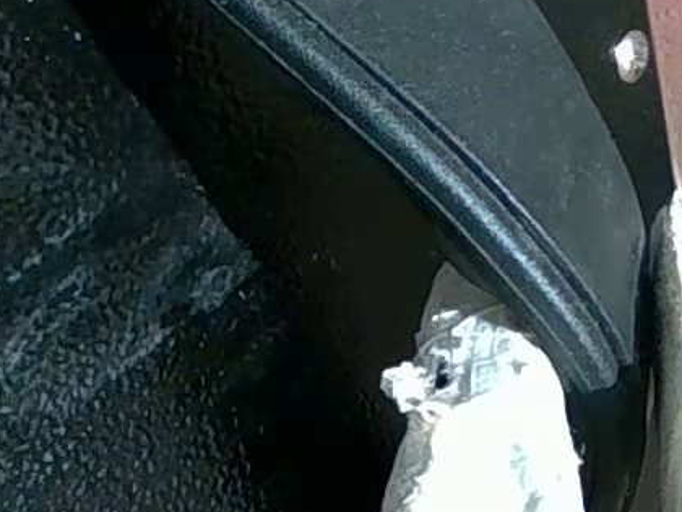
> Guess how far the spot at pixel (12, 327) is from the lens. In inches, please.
4.6 in
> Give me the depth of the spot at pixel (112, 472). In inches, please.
5.0 in
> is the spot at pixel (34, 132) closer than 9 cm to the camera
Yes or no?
no
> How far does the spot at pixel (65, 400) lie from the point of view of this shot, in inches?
4.7 in
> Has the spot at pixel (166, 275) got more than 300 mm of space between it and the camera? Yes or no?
no
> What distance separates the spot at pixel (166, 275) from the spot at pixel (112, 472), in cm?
2.4 cm
